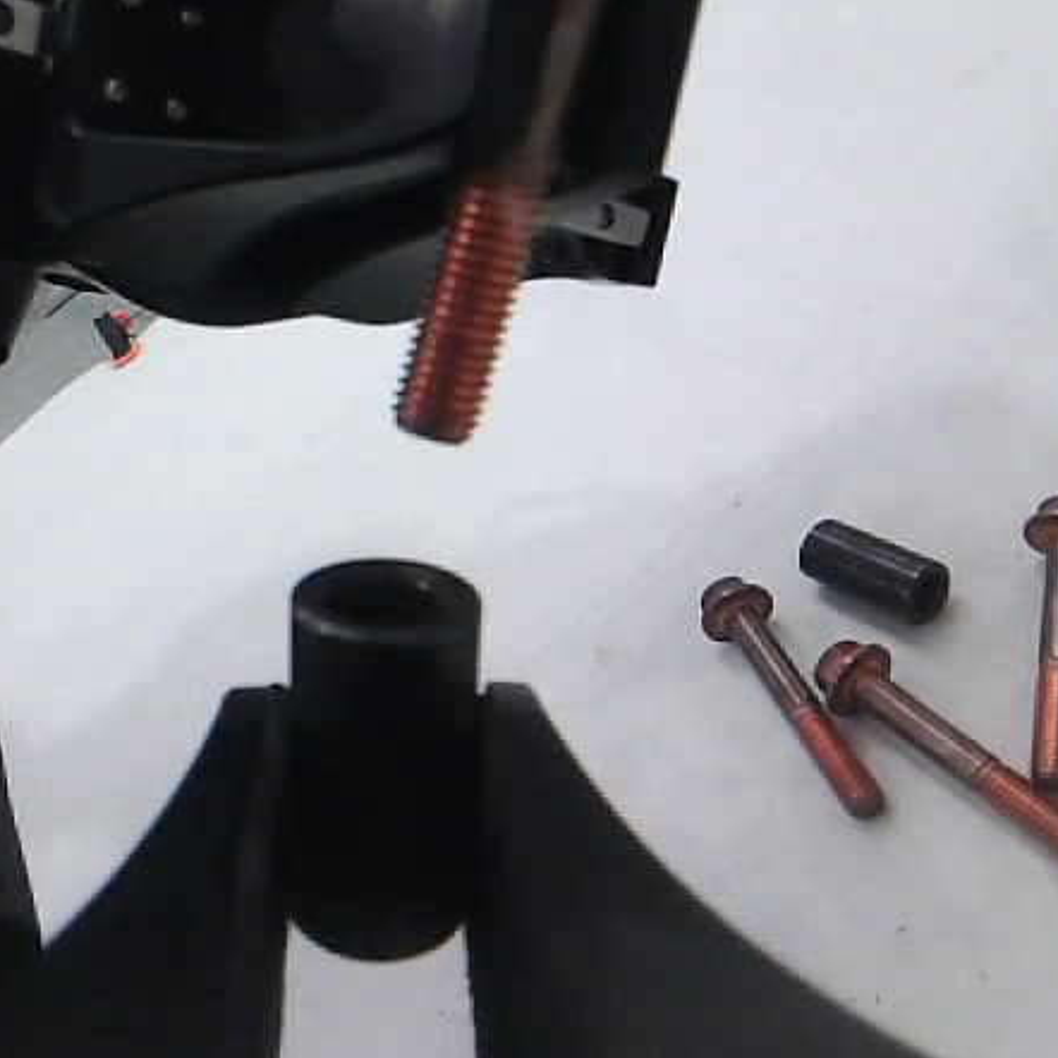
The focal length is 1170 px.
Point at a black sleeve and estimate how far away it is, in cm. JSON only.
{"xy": [384, 738], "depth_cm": 10.3}
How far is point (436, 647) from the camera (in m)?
0.103
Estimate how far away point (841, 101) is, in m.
0.478
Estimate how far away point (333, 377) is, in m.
0.544
